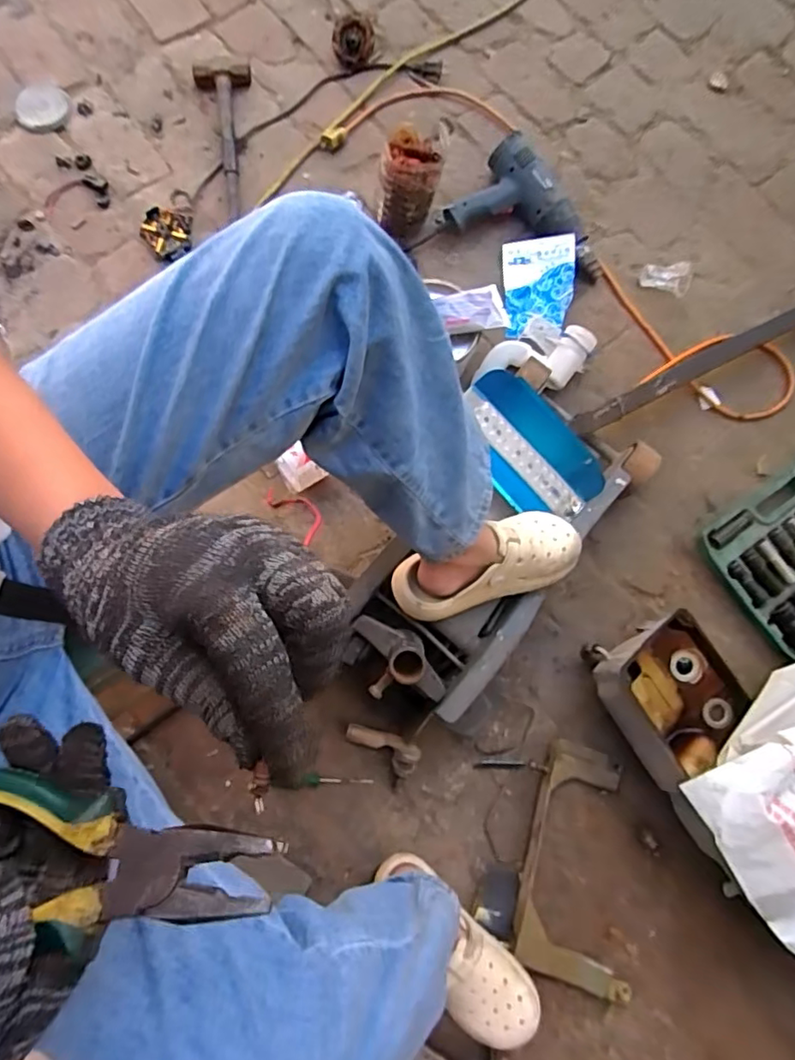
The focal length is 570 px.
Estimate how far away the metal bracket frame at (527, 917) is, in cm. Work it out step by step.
Edge pixels: (562, 740), (573, 988)
True size ≈ 35.7 cm
Apparent size = √((573 − 562)² + (988 − 740)²) = 248 px
Depth = focal length × true size ÷ apparent size = 570 × 35.7 ÷ 248 = 82.1 cm
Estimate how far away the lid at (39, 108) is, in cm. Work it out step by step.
Edge pixels: (14, 108), (72, 108)
True size ≈ 10.4 cm
Apparent size = 72 − 14 = 58 px
Depth = focal length × true size ÷ apparent size = 570 × 10.4 ÷ 58 = 102.2 cm
